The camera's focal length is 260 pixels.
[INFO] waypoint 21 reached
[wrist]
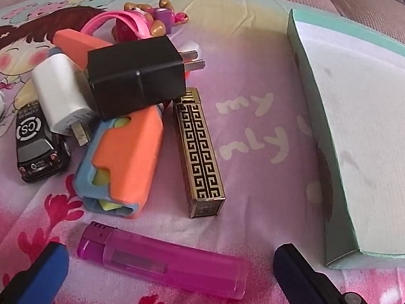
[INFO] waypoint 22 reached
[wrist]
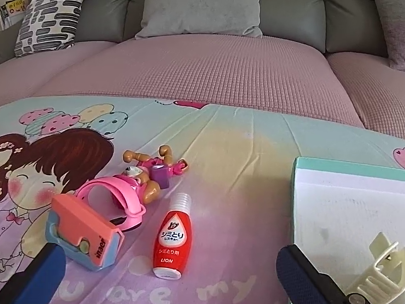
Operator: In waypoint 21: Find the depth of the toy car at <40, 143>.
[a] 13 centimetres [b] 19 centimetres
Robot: a
